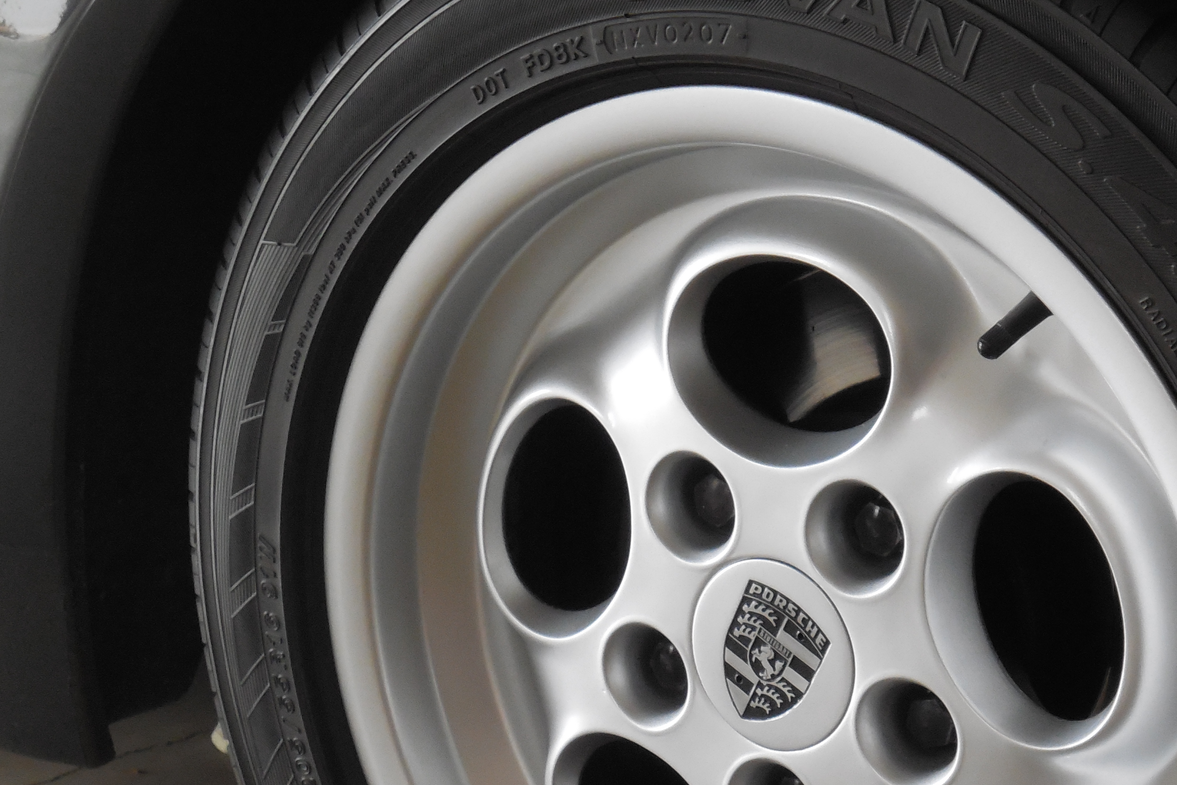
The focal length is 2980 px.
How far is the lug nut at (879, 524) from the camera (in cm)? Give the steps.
Edges: (879, 496), (878, 560)
Actual span ~ 2.4 cm
Span in pixels = sqrt((879 - 878)**2 + (560 - 496)**2) = 64 px
Depth = focal length * actual span / span in pixels = 2980 * 2.4 / 64 = 111.8 cm
